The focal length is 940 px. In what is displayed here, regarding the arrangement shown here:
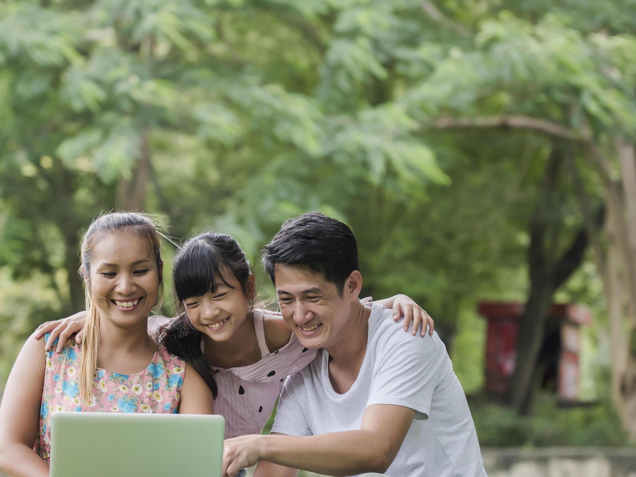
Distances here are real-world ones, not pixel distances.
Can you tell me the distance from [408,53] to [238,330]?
687cm

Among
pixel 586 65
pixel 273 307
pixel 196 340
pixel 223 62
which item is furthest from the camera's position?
pixel 223 62

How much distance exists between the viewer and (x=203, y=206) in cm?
1225

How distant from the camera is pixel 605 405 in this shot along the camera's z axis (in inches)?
558

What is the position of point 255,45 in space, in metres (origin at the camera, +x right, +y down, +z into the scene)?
(-0.87, -2.70, 13.22)

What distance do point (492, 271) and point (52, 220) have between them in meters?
6.59

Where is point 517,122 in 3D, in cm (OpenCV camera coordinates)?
(226, -131, 1079)

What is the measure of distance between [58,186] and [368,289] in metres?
4.28

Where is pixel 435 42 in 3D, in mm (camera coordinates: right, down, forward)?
(1326, -2223, 10765)

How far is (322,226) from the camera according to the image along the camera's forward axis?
10.6 feet

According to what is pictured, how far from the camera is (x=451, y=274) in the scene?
45.0 ft

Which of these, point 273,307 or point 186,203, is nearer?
point 273,307

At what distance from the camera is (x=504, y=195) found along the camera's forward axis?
533 inches

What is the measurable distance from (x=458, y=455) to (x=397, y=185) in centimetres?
688

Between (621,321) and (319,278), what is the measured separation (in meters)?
9.88

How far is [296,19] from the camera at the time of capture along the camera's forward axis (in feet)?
37.6

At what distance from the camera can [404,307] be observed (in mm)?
3339

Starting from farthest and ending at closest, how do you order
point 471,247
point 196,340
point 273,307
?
point 471,247
point 273,307
point 196,340

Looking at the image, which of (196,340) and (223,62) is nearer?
(196,340)

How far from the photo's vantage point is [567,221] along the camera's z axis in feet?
49.2

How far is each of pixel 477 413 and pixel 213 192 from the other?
4662 millimetres

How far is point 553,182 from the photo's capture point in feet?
46.1
